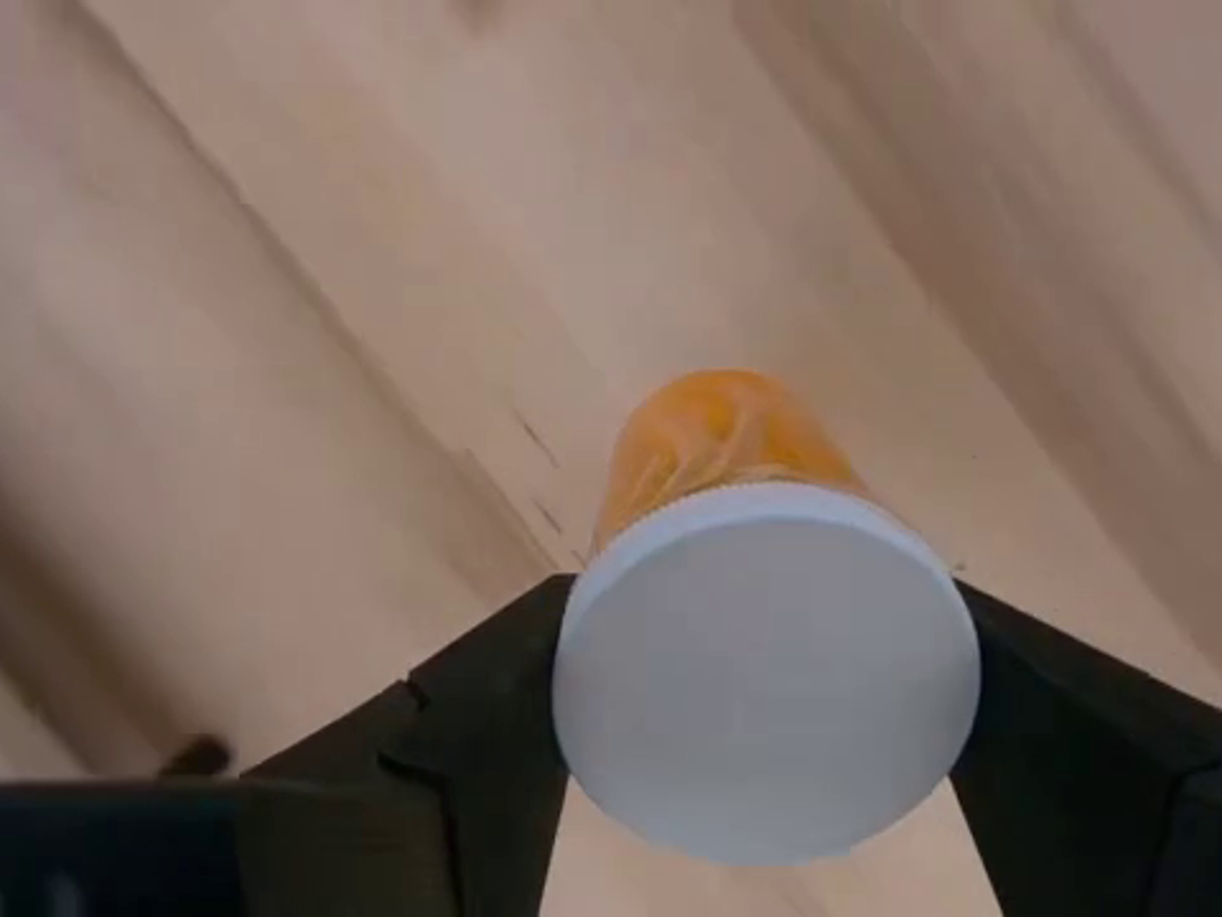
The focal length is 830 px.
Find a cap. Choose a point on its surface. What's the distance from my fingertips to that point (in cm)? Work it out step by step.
Where the fingertips would meet: pixel (760, 609), depth ≈ 10.9 cm
Cap: pixel (770, 671), depth ≈ 8.3 cm
Ahead = object depth − fingertip depth = 8.3 − 10.9 = -2.6 cm
Right of the fingertips ≈ -0.2 cm
Down from the fingertips ≈ 0.2 cm
Straight-line distance = √(ahead² + right² + down²) = √((-2.6)² + (-0.2)² + 0.2²) = 2.6 cm
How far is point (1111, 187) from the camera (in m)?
0.17
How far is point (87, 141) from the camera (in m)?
0.22
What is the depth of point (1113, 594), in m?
0.19
